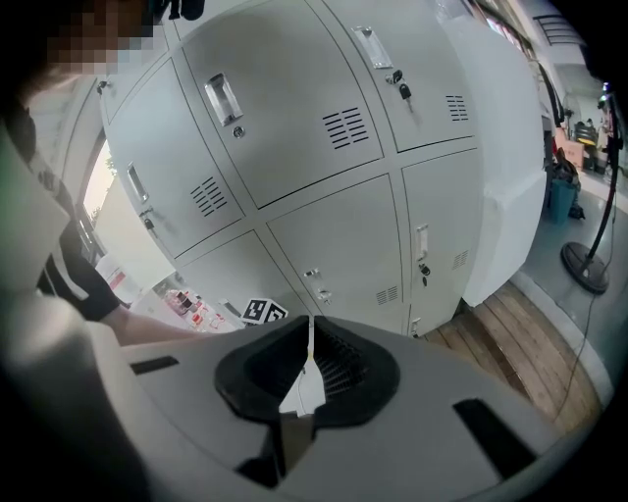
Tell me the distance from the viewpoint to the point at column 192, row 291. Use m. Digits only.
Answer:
1.137
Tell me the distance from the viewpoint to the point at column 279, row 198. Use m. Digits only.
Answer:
0.270
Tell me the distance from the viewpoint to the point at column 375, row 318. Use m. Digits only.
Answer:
0.479
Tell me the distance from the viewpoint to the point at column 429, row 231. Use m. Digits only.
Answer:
0.326
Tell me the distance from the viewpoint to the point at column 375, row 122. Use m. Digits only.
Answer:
0.211
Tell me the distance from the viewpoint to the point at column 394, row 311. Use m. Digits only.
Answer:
0.471
